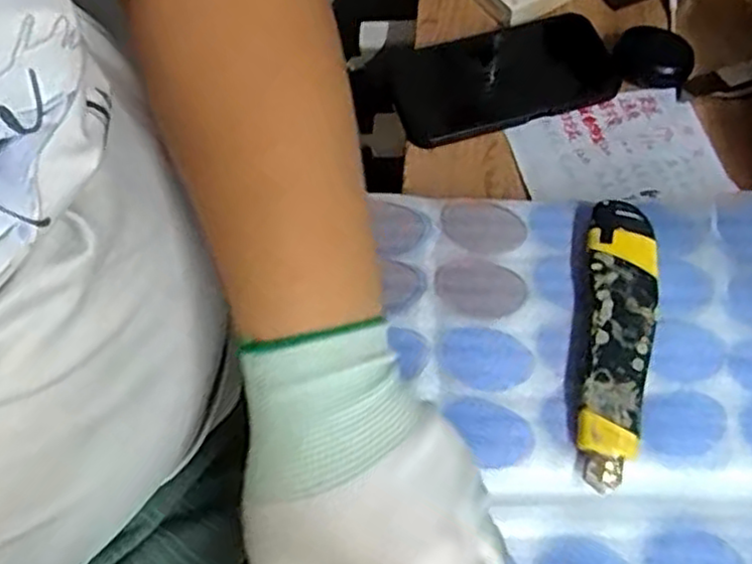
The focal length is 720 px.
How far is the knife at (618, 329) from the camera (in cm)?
39.2
